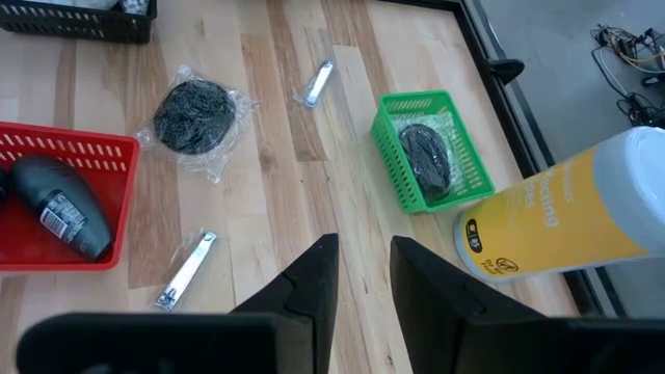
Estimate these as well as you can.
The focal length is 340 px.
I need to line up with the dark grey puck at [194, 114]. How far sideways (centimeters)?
left 16.4 cm
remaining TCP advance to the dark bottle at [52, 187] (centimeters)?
15.1 cm
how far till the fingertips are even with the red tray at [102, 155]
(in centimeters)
19.7 cm
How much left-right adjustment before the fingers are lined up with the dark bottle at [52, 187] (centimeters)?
left 23.2 cm
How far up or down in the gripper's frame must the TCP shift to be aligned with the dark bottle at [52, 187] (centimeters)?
down 3.6 cm
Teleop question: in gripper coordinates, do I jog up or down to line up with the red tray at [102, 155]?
down
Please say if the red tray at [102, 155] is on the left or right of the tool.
left
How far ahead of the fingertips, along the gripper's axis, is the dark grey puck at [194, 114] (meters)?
0.282 m
